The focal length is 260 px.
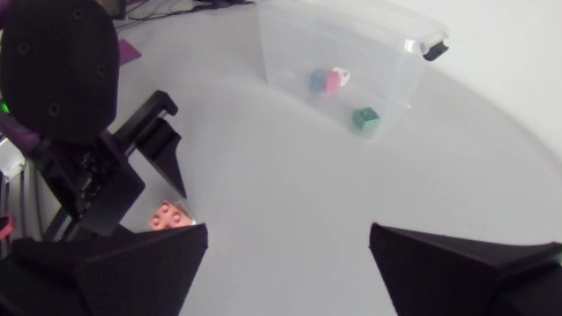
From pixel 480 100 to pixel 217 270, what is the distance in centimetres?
68.1

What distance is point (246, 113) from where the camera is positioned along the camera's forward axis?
0.41m

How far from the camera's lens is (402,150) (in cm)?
37.0

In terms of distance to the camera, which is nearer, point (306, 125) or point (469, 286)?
point (469, 286)

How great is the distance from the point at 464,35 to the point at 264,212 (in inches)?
25.41

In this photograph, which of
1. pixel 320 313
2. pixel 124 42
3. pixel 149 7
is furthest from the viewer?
pixel 149 7

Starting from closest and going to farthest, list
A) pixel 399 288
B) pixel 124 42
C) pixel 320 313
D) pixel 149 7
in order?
pixel 399 288, pixel 320 313, pixel 124 42, pixel 149 7

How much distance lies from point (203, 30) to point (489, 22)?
792mm

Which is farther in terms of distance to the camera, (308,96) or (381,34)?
(308,96)

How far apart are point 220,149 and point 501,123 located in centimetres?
61.0

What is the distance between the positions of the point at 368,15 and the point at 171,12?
33.91 inches

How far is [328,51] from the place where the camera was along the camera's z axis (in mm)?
330

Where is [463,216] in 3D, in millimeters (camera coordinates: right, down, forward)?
(247, 78, 288)

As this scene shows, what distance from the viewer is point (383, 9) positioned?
37.8 cm

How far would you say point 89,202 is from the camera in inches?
4.44

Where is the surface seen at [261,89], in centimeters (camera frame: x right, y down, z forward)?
(-3.6, -12.5, 46.7)

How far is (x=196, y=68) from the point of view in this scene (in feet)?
1.73

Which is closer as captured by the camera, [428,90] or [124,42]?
[428,90]

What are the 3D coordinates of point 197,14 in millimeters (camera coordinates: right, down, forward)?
(-315, -538, 845)

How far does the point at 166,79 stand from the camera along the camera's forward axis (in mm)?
498

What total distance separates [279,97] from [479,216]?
0.38 m

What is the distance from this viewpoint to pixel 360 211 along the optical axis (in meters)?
0.29

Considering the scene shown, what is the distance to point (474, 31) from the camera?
1.529 ft
